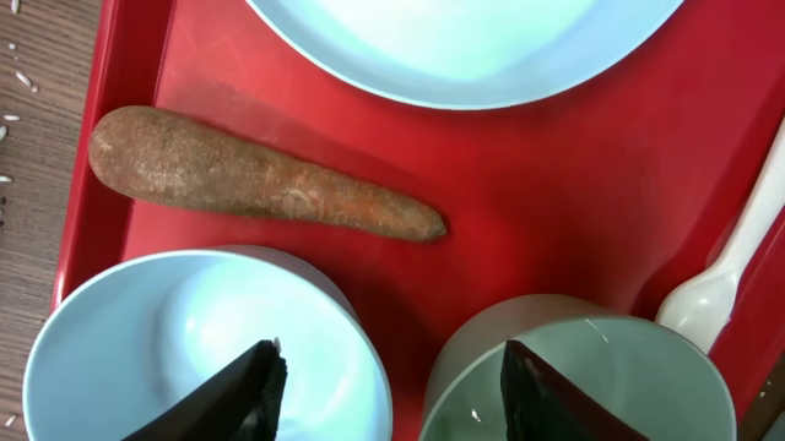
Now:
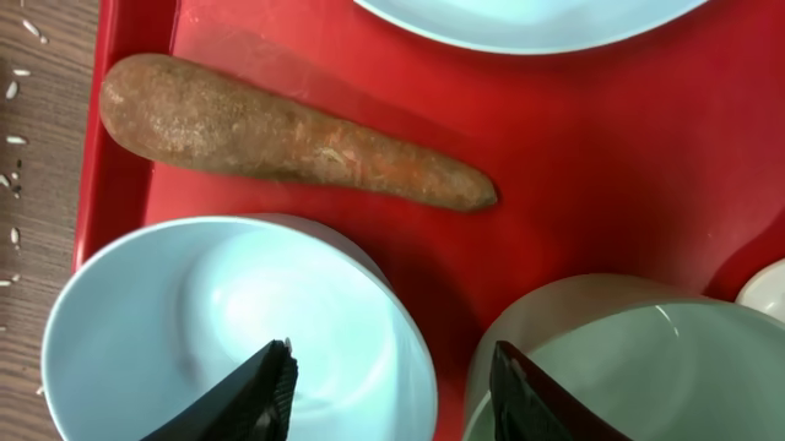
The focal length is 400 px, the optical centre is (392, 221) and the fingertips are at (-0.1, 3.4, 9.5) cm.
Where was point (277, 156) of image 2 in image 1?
[249, 195]
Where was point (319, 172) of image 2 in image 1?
[287, 209]
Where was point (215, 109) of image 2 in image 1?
[194, 155]
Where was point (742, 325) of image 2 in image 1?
[658, 337]
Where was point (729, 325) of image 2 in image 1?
[647, 337]
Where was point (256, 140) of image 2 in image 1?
[231, 181]
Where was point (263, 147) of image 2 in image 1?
[236, 188]
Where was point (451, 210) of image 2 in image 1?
[405, 240]
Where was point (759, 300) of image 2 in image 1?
[674, 318]
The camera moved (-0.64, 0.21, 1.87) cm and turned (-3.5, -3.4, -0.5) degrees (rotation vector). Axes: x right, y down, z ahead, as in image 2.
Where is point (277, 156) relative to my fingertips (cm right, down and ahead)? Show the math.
In image 1: (249, 195)
Lens distortion: small
With the camera's turn undone = (249, 195) rotated by (3.5, 3.4, 0.5) degrees = (275, 170)
Disparity in y = 170 - 156 = 14 px
Pixels from centre = 170 - 221 = -51 px
Depth = (focal length * move down - pixels from centre * move ahead) / disparity = (400 * 0.21 - (-51) * 1.87) / 14 = (84 - (-95.37)) / 14 = 179.37 / 14 = 12.8 cm
Right of the camera = (x - centre x) * depth / focal length = (277 - 392) * 12.8 / 400 = -3.7 cm
Down from the camera = (y - centre y) * depth / focal length = (156 - 221) * 12.8 / 400 = -2.1 cm
Offset = (right, down, depth) - fingertips = (-3.7, -2.1, 12.8) - (-0.1, 3.4, 9.5) = (-3.6, -5.5, 3.3) cm
Between the fingers? no
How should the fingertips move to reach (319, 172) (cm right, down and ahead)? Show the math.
In image 1: (287, 209)
Lens distortion: small
With the camera's turn undone = (287, 209) rotated by (3.5, 3.4, 0.5) degrees = (312, 184)
Disparity in y = 184 - 172 = 12 px
Pixels from centre = 184 - 221 = -37 px
Depth = (focal length * move down - pixels from centre * move ahead) / disparity = (400 * 0.21 - (-37) * 1.87) / 12 = (84 - (-69.19)) / 12 = 153.19 / 12 = 12.8 cm
Right of the camera = (x - centre x) * depth / focal length = (319 - 392) * 12.8 / 400 = -2.3 cm
Down from the camera = (y - centre y) * depth / focal length = (172 - 221) * 12.8 / 400 = -1.6 cm
Offset = (right, down, depth) - fingertips = (-2.3, -1.6, 12.8) - (-0.1, 3.4, 9.5) = (-2.2, -5.0, 3.3) cm
Between the fingers? no
